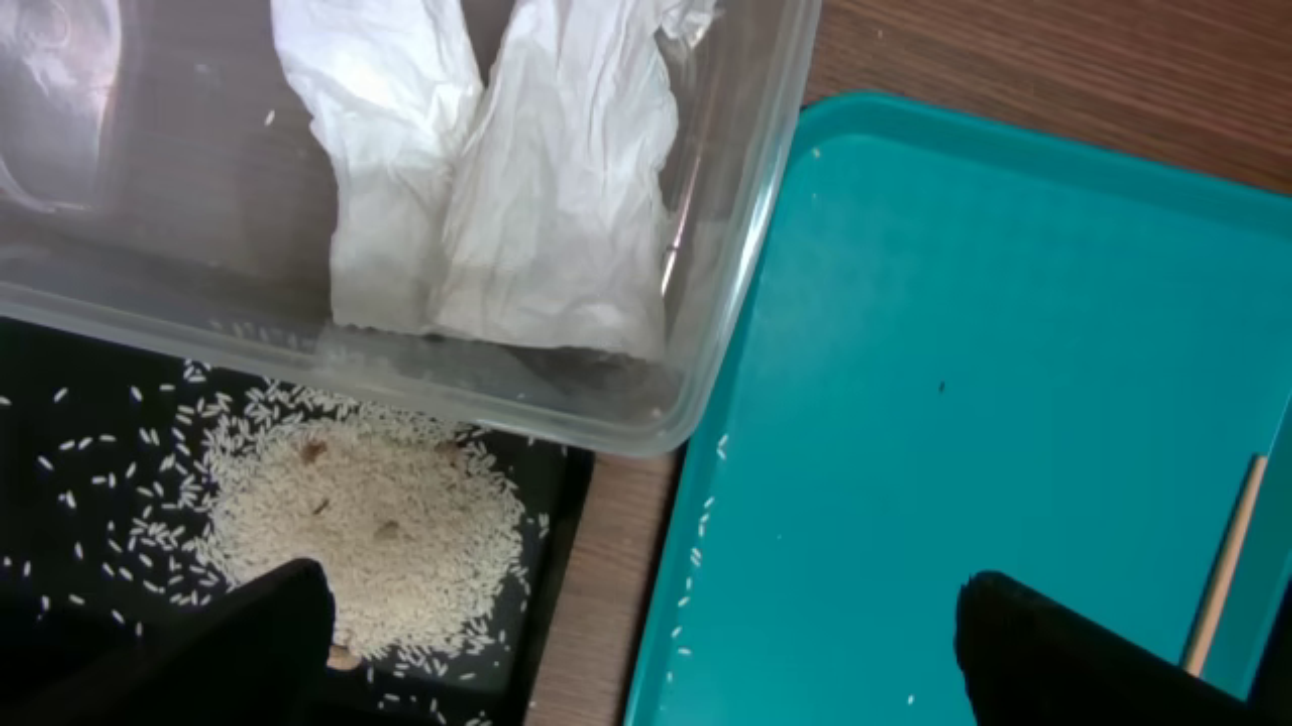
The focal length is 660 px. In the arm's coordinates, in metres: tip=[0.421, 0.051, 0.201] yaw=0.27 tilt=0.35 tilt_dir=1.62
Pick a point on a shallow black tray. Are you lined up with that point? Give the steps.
Shallow black tray: at (51, 359)
Spot straight below the gripper: (617, 438)
Offset right in the image ≈ -0.239 m
Offset up in the image ≈ 0.013 m
Image right, in the arm's axes = (cos(yaw), sin(yaw)) = (cos(0.27), sin(0.27)) = (0.964, 0.267)
Image up, in the arm's axes = (-sin(yaw), cos(yaw)) = (-0.267, 0.964)
Move = offset right × image right + offset up × image up = -0.239 × (0.964, 0.267) + 0.013 × (-0.267, 0.964) = (-0.234, -0.051) m
Goal = tip + move = (0.421, 0.051) + (-0.234, -0.051) = (0.187, 0.000) m
Length of the move = √((-0.234)² + (-0.051)²) = 0.239 m
Lined up (within 0.02 m)? 0.239 ≥ 0.02, so no
